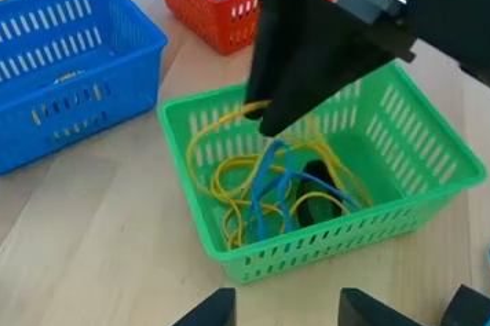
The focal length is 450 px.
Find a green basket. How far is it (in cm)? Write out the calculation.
Pixel: (353, 227)
Edges: (185, 198), (443, 118)
Apparent size = √((443 - 185)² + (198 - 118)²) = 270 px
Real size ≈ 14.7 cm
Distance from the camera = focal length · real size / apparent size = 450 · 14.7 / 270 = 24.5 cm
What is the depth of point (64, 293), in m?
0.251
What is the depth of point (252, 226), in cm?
26.7
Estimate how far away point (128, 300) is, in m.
0.250
